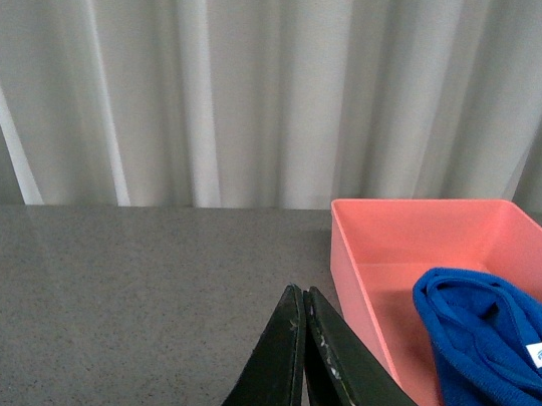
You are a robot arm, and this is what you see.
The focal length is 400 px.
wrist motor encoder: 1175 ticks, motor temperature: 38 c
Q: How far is it from the spot at (292, 309) over to the bright blue fluffy microfibre towel at (485, 358)?
A: 34.0 cm
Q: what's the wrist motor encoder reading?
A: 1175 ticks
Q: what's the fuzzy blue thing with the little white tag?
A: a blue cloth or towel
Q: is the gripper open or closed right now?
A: it looks closed
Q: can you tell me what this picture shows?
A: a black gripper over a dark grey speckled surface, with a pink bin holding a blue cloth on the right and a pale curtain behind.
